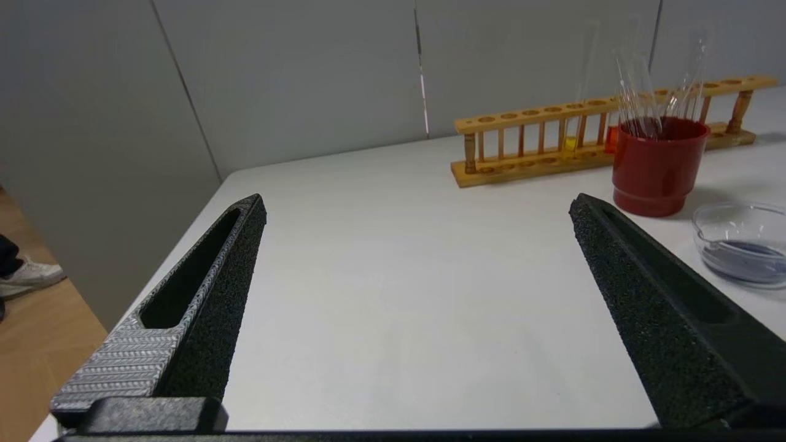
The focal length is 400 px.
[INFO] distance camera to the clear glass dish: 14.2 inches.
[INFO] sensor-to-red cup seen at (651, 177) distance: 15.8 inches.
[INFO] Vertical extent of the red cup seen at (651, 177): 3.3 inches.
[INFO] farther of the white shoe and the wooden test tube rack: The white shoe.
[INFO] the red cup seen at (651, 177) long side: 4.3 inches.
